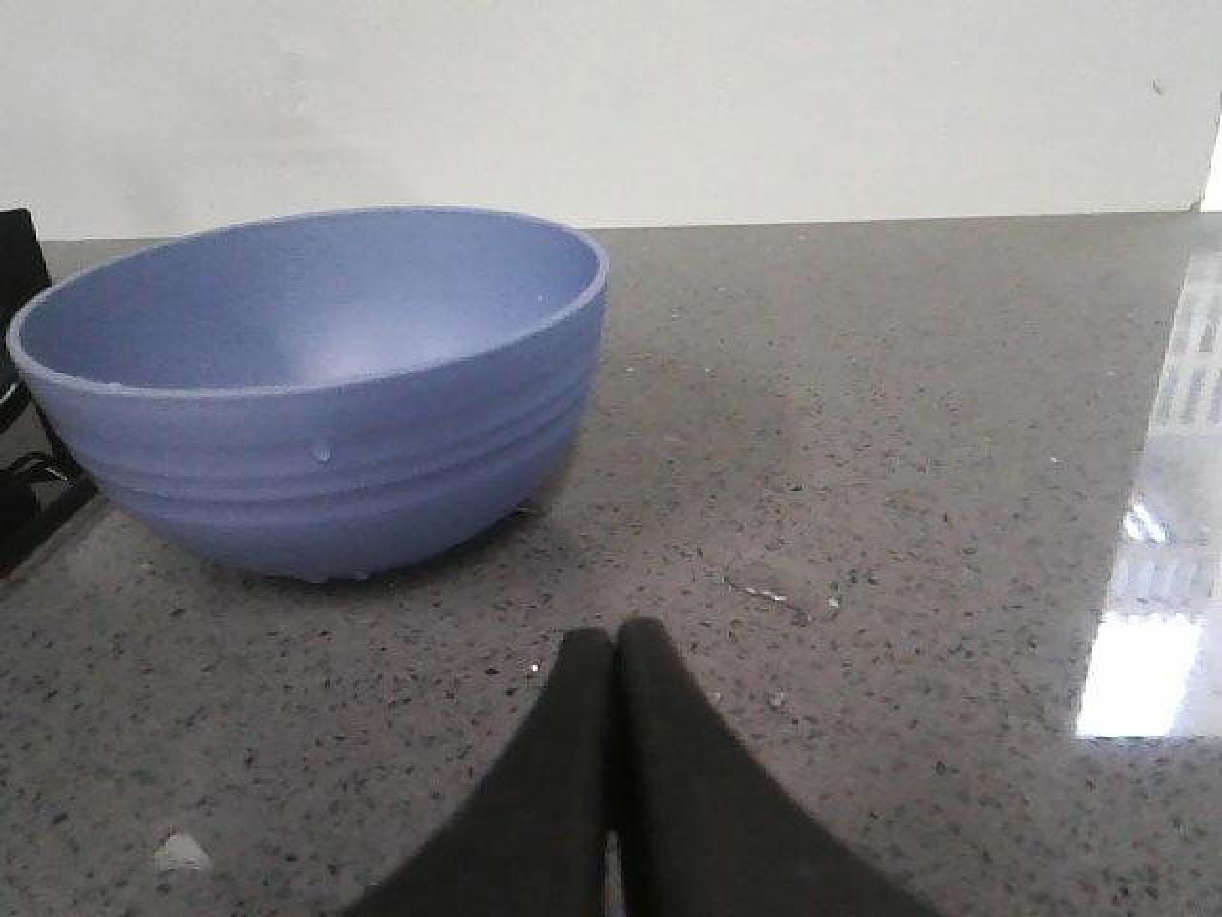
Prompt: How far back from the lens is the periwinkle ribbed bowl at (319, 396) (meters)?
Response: 0.185 meters

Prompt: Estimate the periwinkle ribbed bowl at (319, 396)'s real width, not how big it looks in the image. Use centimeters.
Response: 12.1 centimeters

